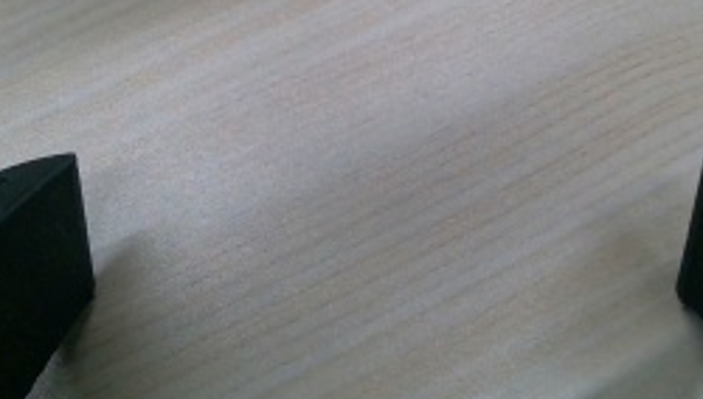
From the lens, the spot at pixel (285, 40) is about 15.9 cm away.
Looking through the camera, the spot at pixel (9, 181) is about 8.6 cm away.
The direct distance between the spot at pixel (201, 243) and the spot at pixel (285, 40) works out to 5.8 cm.
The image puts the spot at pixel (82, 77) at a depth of 15.4 cm.
